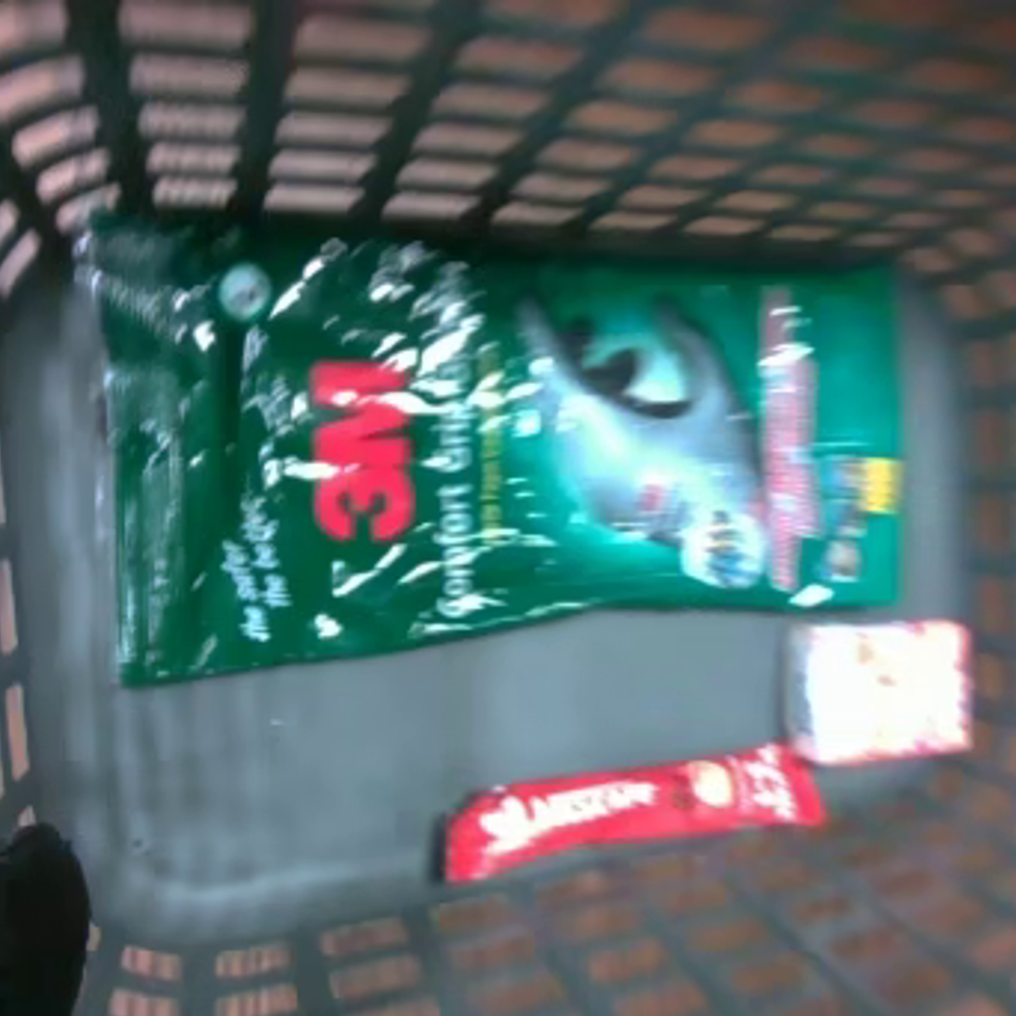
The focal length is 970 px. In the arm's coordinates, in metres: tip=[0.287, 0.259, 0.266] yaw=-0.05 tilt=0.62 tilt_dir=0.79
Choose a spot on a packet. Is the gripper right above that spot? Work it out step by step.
Packet: at (705, 797)
Spot straight below the gripper: (312, 629)
Gap right in the picture ≈ 0.140 m
Gap up in the picture ≈ -0.067 m
Picture right, in the arm's axes = (cos(yaw), sin(yaw)) = (cos(-0.05), sin(-0.05)) = (0.999, -0.050)
Picture up, in the arm's axes = (-sin(yaw), cos(yaw)) = (0.050, 0.999)
Move = gap right · picture right + gap up · picture up = 0.140 · (0.999, -0.050) + (-0.067) · (0.050, 0.999) = (0.137, -0.074) m
Goal = tip + move = (0.287, 0.259) + (0.137, -0.074) = (0.424, 0.185) m
Distance to move = √(0.137² + (-0.074)²) = 0.156 m
Lined up (within 0.02 m)? 0.156 ≥ 0.02, so no
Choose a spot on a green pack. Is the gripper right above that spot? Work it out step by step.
Green pack: at (456, 444)
Spot straight below the gripper: (312, 629)
Gap right in the picture ≈ 0.045 m
Gap up in the picture ≈ 0.062 m
Picture right, in the arm's axes = (cos(yaw), sin(yaw)) = (cos(-0.05), sin(-0.05)) = (0.999, -0.050)
Picture up, in the arm's axes = (-sin(yaw), cos(yaw)) = (0.050, 0.999)
Move = gap right · picture right + gap up · picture up = 0.045 · (0.999, -0.050) + 0.062 · (0.050, 0.999) = (0.048, 0.060) m
Goal = tip + move = (0.287, 0.259) + (0.048, 0.060) = (0.335, 0.319) m
Distance to move = √(0.048² + 0.060²) = 0.077 m
Lined up (within 0.02 m)? 0.077 ≥ 0.02, so no
